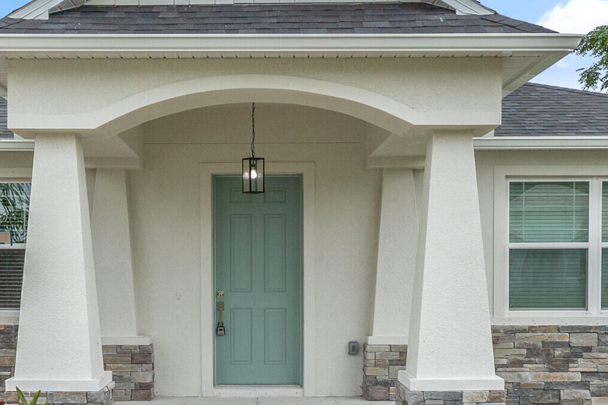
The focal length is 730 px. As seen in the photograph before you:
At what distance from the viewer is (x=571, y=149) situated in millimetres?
8086

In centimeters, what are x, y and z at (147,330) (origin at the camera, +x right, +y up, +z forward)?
(-180, -149, 836)

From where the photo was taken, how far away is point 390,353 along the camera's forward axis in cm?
798

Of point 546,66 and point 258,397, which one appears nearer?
point 546,66

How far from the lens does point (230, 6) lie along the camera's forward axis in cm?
668

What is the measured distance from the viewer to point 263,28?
237 inches

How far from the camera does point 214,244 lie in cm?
849

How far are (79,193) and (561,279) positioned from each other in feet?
17.5

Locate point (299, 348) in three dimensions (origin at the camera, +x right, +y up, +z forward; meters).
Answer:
(-0.05, -1.72, 8.40)

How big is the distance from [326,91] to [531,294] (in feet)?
12.5

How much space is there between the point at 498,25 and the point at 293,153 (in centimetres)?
306

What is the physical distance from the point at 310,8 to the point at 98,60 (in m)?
1.89

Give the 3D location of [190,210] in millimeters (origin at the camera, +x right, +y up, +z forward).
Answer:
(-1296, -116, 8450)

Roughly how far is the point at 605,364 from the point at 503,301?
1.34 meters

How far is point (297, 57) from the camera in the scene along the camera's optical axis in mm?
5941

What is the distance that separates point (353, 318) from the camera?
27.3 ft

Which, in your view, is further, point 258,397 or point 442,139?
point 258,397

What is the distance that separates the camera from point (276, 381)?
8.42 meters

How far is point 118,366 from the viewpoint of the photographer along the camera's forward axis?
809 cm

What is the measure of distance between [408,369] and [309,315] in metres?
2.27
